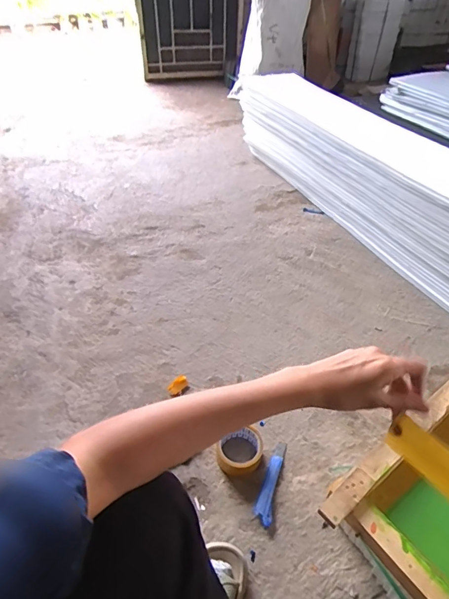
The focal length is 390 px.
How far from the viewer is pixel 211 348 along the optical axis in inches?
39.24

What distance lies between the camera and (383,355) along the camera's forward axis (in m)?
0.377

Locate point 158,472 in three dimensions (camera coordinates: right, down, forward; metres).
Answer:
(-0.057, 0.150, 0.338)

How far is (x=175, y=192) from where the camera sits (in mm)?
1534

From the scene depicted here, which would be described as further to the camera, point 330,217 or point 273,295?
point 330,217

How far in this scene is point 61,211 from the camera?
140.9 centimetres

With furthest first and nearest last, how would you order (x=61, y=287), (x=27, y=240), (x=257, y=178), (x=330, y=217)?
(x=257, y=178)
(x=330, y=217)
(x=27, y=240)
(x=61, y=287)

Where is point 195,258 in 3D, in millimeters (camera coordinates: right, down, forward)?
(-92, -130, 1242)

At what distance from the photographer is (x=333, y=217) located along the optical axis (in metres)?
1.411

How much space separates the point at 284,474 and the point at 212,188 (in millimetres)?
1148

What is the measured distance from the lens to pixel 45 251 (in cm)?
125.1

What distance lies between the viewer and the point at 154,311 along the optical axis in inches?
42.63

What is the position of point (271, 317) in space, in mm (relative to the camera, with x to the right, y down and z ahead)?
(129, 48, 1067)

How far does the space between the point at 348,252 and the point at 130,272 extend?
27.77 inches

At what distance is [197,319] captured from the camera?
1.059 m

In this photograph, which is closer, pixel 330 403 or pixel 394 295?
pixel 330 403

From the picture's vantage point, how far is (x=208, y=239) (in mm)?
1332

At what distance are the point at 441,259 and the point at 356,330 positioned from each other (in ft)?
0.963

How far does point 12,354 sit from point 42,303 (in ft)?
0.577

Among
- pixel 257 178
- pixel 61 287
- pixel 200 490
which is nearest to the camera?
pixel 200 490

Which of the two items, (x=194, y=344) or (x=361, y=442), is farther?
(x=194, y=344)

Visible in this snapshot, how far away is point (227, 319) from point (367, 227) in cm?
57.6

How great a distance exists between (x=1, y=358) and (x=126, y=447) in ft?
2.594
